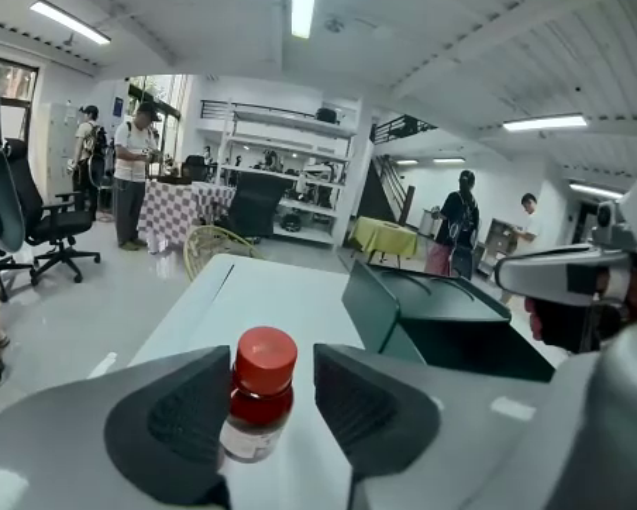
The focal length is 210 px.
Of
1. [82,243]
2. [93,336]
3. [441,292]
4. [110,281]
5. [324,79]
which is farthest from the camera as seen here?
[324,79]

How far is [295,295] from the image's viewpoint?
361 mm

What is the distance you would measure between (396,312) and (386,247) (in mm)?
2742

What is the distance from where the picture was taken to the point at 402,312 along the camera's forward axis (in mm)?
235

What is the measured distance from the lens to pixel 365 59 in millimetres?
2452

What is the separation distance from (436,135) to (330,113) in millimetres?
3478

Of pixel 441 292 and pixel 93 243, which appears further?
pixel 93 243

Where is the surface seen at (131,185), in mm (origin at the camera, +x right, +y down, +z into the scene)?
(-1814, -694, 1543)

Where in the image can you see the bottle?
[255, 395]

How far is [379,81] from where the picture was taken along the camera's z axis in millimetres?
2992

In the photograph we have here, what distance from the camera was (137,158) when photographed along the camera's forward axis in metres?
1.45

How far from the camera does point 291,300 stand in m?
0.34

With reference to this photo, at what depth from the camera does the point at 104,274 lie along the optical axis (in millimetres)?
1281

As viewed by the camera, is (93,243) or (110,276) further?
(93,243)

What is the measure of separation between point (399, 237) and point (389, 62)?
2.50 meters

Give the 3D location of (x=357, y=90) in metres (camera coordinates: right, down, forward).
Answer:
(0.774, -2.804, 3.160)

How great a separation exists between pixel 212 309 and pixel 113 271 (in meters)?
1.97

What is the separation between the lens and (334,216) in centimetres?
376.6
